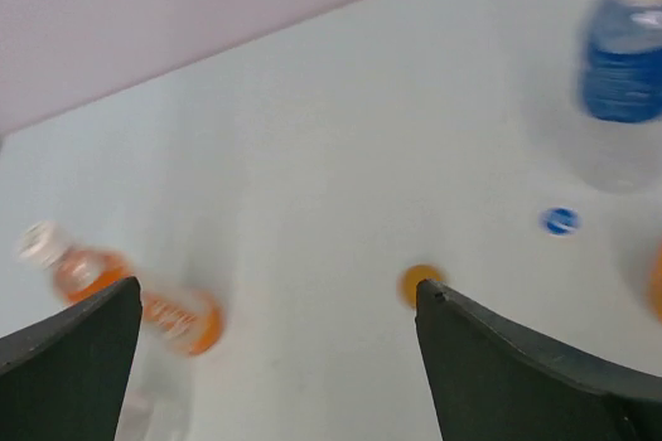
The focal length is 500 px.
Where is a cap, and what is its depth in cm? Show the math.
Location: (43, 243)
Endpoints: (26, 261), (59, 228)
Size in the image = sqrt((59 - 26)^2 + (261 - 228)^2) = 47 px
Actual size ≈ 3.2 cm
Depth = focal length * actual size / size in the image = 500 * 3.2 / 47 = 34.0 cm
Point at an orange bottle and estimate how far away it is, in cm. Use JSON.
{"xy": [187, 315], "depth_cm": 44.6}
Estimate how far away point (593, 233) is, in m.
0.390
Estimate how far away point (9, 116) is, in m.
0.869
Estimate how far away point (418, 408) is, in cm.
39.3
